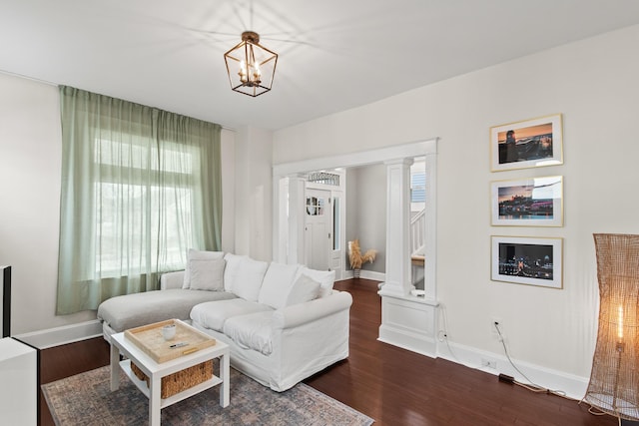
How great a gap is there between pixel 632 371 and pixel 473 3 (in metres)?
2.64

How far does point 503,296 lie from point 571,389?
2.66 ft

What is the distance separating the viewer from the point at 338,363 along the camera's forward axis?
10.1 ft

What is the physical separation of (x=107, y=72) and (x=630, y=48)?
4.51 metres

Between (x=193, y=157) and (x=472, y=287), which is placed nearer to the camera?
(x=472, y=287)

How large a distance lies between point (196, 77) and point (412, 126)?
2.37 m

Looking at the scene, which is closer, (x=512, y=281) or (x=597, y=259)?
(x=597, y=259)

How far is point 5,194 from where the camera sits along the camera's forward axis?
10.5 feet

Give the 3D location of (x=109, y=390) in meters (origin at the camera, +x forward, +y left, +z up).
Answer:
(2.53, 1.67, -1.41)

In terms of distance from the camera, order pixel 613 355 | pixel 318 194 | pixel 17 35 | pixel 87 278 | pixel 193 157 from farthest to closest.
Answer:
pixel 318 194, pixel 193 157, pixel 87 278, pixel 17 35, pixel 613 355

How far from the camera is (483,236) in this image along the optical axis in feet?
10.0

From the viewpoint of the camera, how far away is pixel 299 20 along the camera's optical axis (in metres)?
2.34

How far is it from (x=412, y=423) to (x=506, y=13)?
2.93 metres

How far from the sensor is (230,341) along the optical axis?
2.95 meters

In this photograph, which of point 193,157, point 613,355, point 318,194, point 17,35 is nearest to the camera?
point 613,355

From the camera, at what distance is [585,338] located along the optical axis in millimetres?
2533

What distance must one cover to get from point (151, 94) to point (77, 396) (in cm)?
308

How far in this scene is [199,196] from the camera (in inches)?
183

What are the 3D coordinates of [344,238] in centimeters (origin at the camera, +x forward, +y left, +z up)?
(721, -58, -59)

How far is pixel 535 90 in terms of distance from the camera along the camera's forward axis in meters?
2.78

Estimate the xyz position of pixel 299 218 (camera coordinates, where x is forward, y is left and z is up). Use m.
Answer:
(5.16, 0.33, -0.10)

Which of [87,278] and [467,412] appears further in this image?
[87,278]

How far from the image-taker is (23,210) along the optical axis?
3.31 m
